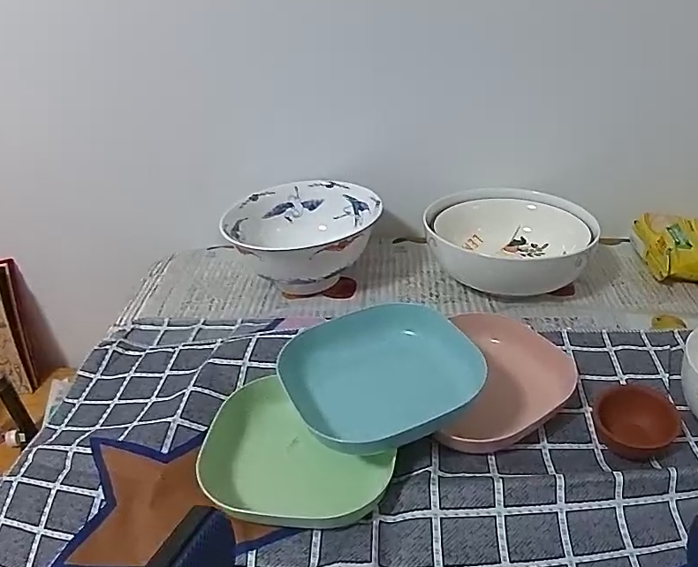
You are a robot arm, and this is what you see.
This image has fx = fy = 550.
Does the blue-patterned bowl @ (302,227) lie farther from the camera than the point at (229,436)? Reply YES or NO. YES
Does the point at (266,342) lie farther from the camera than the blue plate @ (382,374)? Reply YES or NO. YES
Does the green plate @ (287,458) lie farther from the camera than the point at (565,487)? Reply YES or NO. YES
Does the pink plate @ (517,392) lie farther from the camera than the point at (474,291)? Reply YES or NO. NO
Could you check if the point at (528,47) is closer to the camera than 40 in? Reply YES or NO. YES
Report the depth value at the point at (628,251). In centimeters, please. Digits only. 63.9
